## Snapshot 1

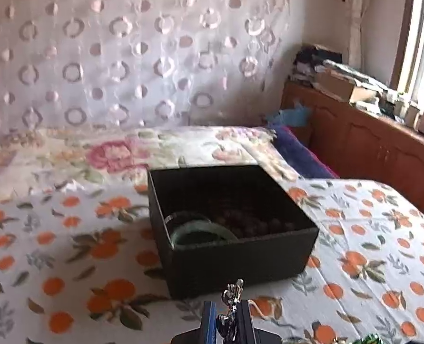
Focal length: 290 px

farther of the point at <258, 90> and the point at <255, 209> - the point at <258, 90>
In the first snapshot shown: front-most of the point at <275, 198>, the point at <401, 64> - the point at <275, 198>
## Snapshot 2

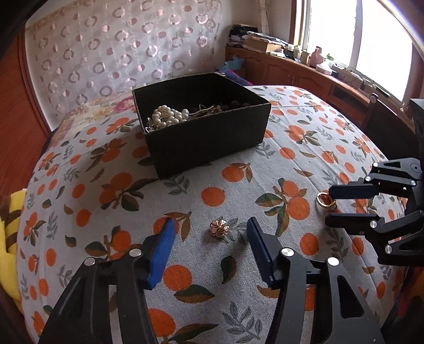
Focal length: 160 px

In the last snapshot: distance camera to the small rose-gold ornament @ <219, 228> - 0.12 m
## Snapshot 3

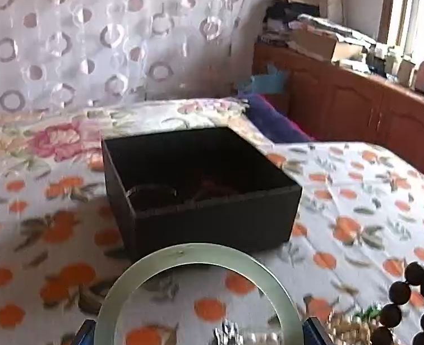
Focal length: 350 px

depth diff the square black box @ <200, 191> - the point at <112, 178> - 0.07 m
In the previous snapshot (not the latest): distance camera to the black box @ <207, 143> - 0.15 m
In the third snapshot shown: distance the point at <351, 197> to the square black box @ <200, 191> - 0.17 m
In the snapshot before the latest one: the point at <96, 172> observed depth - 0.16 m
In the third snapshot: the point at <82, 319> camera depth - 0.19 m
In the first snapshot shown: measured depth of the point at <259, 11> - 1.96 m
